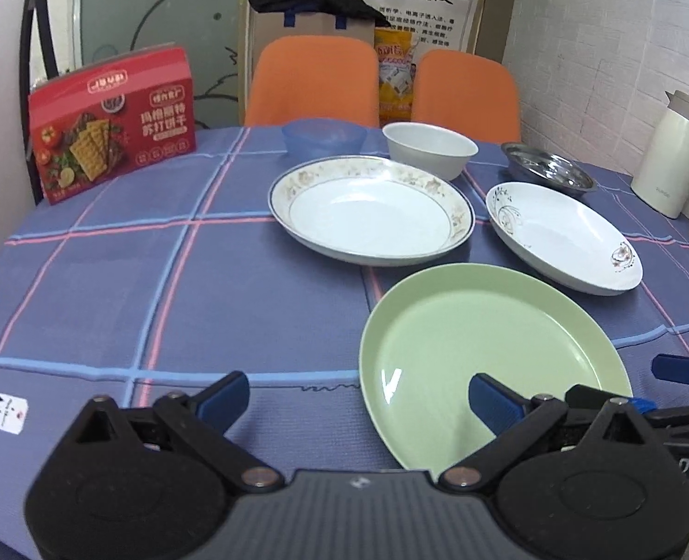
**what is the distance from camera to the spot at x=526, y=52 minus the distance to the red cracker box seen at x=114, y=123
Answer in centimetres. Leave out the unit.**
63.6

**Depth to the spot at x=245, y=548, please. Answer in centimetres. Leave out the unit.**
4.0

**Roughly how far is the red cracker box seen at x=114, y=123 from the gold-rimmed plate seen at x=371, y=211 in the actual scene in centimetres? Leave out the unit.**
33.4

**Is the bench seen at x=167, y=285 more distant from the camera than 15 cm?**
Yes.

**closer one? the spot at x=354, y=317 / the gold-rimmed plate seen at x=371, y=211**
spot at x=354, y=317

**I want to know how far the bench seen at x=167, y=285 is from the spot at x=307, y=419. Answer in centimetres. Leave out the unit.**
14.2

**Which is the more faraway one, the spot at x=307, y=419 or the spot at x=328, y=110?**
spot at x=328, y=110

**i need the depth for the spot at x=385, y=79
Answer in centimetres. Leave out the unit.**
110.3

